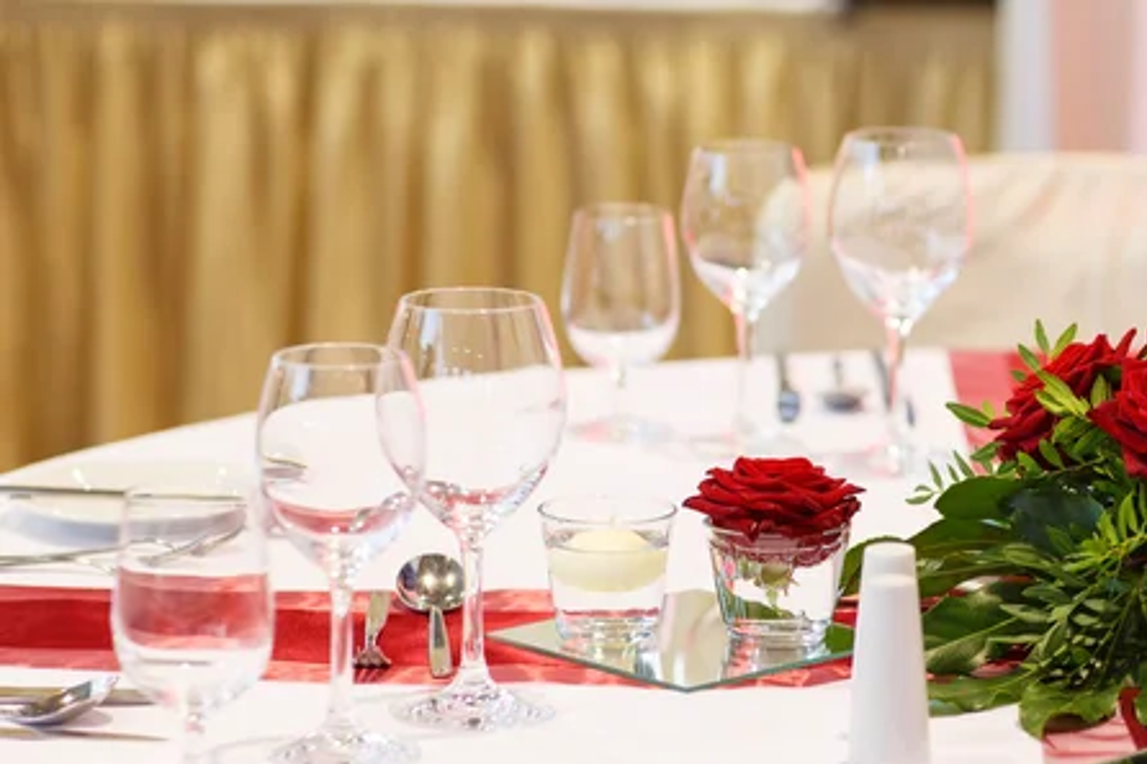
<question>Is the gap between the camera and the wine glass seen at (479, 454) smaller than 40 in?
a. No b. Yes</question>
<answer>a</answer>
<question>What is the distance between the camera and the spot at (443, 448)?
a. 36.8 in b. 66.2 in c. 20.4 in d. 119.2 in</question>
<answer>b</answer>
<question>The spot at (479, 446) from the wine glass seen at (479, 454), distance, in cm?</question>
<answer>0.4 cm</answer>
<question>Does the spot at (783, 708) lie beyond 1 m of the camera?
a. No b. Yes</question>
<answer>b</answer>
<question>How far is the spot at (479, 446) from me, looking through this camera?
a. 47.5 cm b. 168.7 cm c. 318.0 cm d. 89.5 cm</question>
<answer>b</answer>
